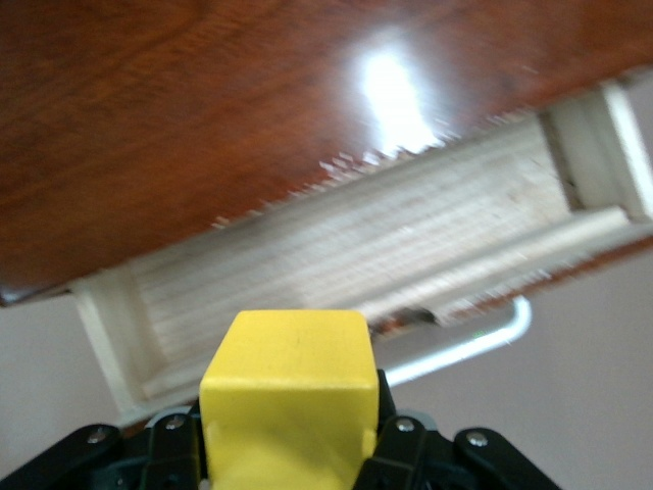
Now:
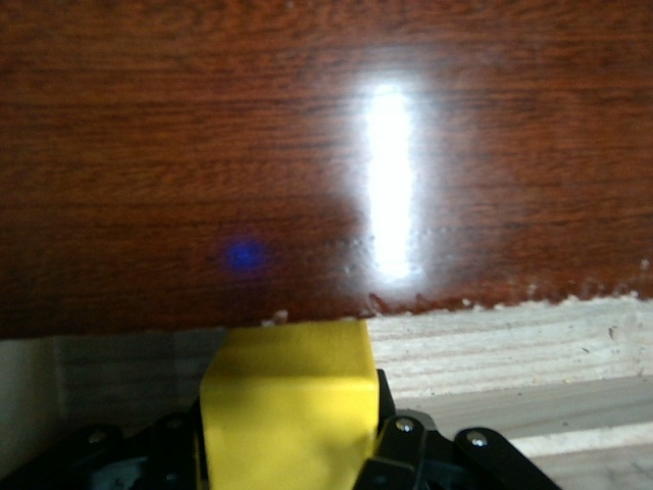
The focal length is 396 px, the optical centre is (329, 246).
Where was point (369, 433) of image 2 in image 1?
moved
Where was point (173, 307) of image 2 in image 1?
[175, 232]
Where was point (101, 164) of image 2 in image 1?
[127, 181]
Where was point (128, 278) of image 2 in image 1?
[152, 226]
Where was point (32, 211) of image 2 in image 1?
[106, 210]
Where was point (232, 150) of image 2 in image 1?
[178, 155]
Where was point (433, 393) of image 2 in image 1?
[392, 279]
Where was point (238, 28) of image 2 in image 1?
[163, 101]
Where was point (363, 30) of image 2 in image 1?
[217, 79]
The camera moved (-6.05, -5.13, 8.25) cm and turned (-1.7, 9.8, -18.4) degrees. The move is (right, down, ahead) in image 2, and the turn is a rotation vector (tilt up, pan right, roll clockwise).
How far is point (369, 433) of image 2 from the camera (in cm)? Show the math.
Same point in image 1: it moved, so can't triangulate
Depth by eye ~ 11.6 cm
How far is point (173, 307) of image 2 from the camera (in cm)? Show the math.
Same point in image 1: (175, 232)
Lens distortion: small
Corrected for the turn = (175, 232) rotated by (1.7, -9.8, 18.4) degrees = (107, 155)
Parallax in y = 155 - 307 = -152 px
Pixels from centre = 155 - 246 = -91 px
Depth = (focal length * move down - pixels from centre * move ahead) / parallax = (396 * (-5.13) - (-91) * 8.25) / (-152) = (-2031.48 - (-750.75)) / (-152) = -1280.73 / (-152) = 8.4 cm
